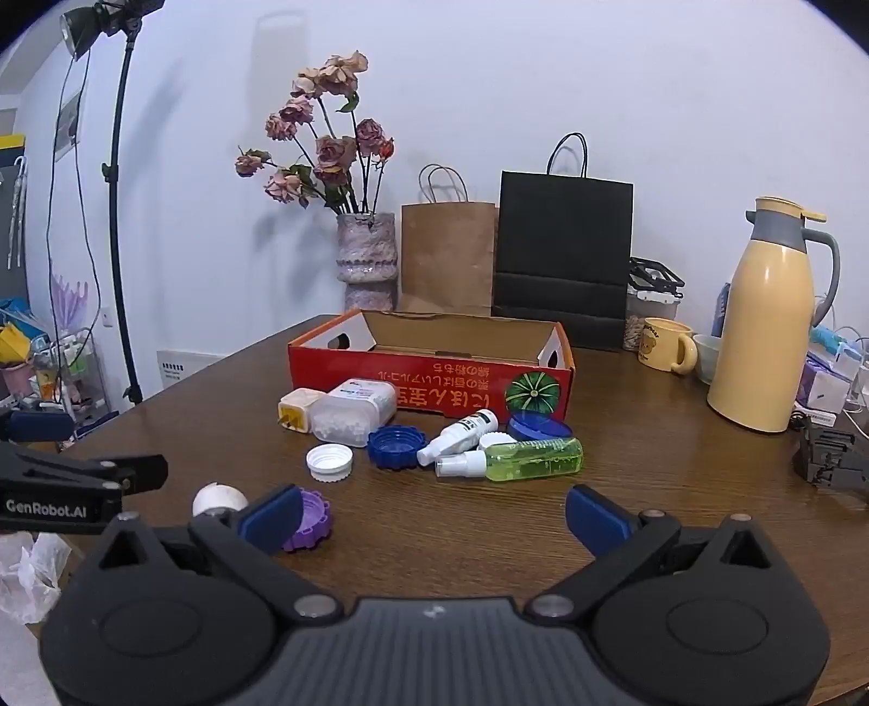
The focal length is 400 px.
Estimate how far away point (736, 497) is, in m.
0.31
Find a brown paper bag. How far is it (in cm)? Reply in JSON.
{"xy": [448, 239], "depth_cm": 79.9}
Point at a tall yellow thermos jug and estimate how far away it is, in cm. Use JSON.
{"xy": [770, 317], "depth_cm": 38.0}
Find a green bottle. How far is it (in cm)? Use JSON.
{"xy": [553, 456], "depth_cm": 34.0}
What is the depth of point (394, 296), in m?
0.90
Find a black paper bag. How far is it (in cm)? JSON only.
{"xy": [562, 246], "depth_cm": 69.5}
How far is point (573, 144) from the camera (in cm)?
70.4
